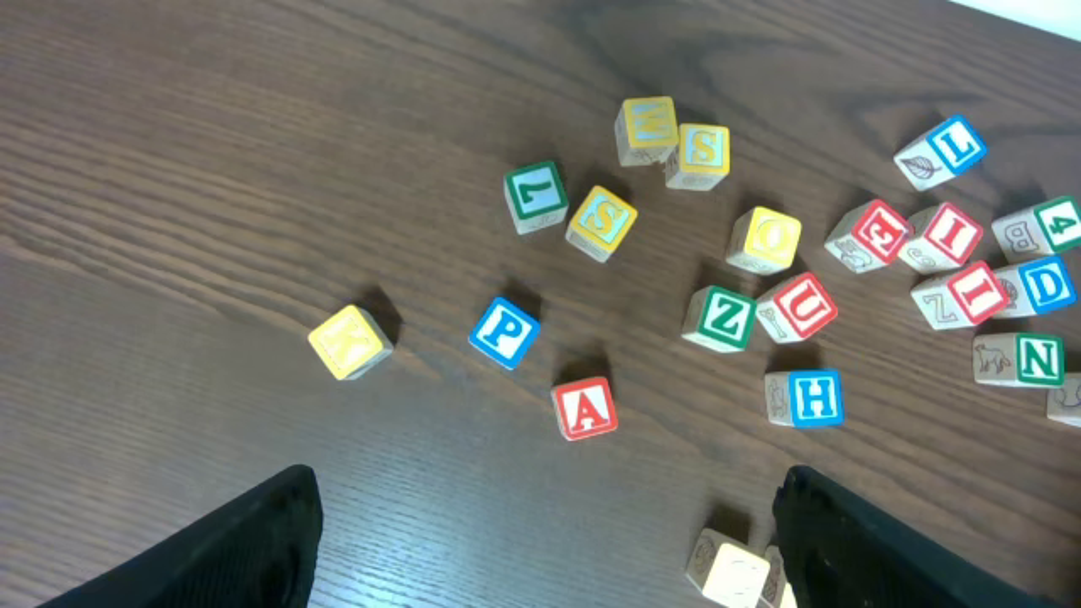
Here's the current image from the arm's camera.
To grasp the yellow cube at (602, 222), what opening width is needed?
3.0 cm.
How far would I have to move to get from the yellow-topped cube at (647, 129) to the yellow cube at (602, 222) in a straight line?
6.4 cm.
